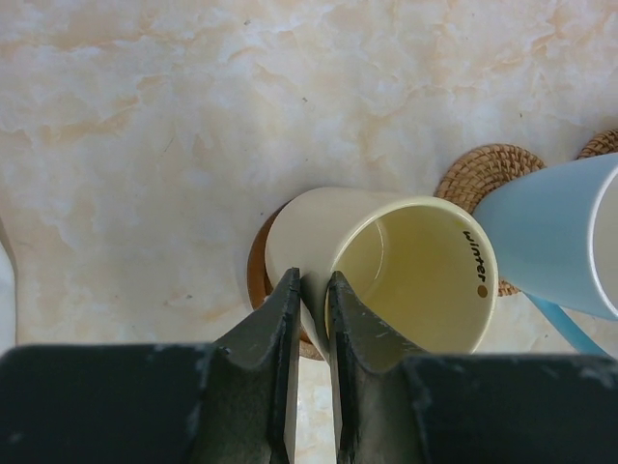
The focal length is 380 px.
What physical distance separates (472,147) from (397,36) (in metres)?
0.092

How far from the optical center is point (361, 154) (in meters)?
0.250

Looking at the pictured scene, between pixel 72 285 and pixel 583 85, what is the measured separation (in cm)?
37.7

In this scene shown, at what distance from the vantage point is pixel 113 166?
220 millimetres

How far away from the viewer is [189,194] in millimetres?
229

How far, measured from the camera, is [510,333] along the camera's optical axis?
0.276 m

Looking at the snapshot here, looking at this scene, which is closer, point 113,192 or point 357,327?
point 357,327

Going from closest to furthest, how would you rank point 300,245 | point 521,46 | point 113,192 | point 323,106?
point 300,245, point 113,192, point 323,106, point 521,46

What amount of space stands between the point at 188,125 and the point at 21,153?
93 mm

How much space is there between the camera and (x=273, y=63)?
0.236 meters

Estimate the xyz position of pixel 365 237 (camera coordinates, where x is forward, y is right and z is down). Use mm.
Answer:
(226, 31, 3)

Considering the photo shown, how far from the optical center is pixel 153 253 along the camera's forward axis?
0.226 metres

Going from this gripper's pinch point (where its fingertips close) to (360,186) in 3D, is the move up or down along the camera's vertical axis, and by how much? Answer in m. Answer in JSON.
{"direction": "up", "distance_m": 0.050}

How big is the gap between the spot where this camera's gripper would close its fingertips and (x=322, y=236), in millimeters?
18

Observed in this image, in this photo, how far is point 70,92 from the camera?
21.5cm

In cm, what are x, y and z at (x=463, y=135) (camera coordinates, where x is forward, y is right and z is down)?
(26.3, 10.5, -6.8)

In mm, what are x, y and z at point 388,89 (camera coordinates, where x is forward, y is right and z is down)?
(252, 50, -96)

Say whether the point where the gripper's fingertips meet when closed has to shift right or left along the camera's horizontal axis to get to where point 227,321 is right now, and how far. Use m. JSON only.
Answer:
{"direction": "left", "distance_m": 0.055}

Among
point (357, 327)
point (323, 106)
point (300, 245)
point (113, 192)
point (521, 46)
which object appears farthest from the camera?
point (521, 46)

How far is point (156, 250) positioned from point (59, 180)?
6.7cm

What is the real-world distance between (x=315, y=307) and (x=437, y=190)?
0.520 ft

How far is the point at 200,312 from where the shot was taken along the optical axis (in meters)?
0.233

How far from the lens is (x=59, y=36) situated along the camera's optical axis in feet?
0.698

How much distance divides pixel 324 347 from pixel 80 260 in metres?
0.165

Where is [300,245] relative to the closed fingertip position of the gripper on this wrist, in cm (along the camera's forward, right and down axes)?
(2.1, -0.7, -1.4)

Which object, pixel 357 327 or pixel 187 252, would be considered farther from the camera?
pixel 187 252

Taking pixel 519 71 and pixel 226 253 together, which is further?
pixel 519 71
